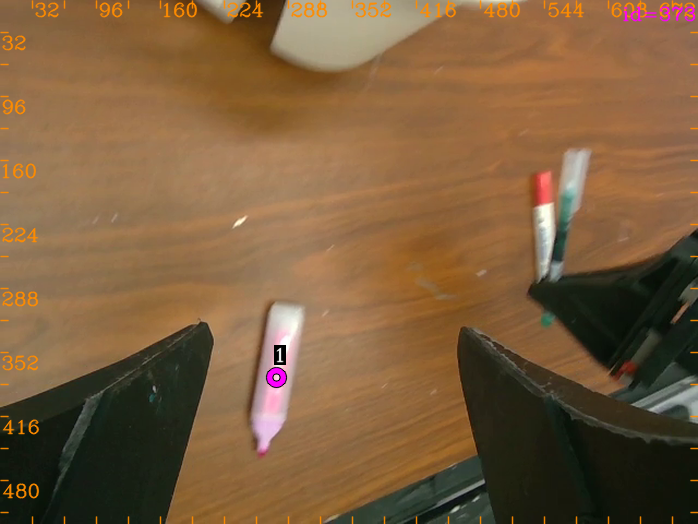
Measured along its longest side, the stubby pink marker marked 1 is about 4 in.
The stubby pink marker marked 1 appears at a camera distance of 11 in.
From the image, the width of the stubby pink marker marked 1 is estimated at 1 in.
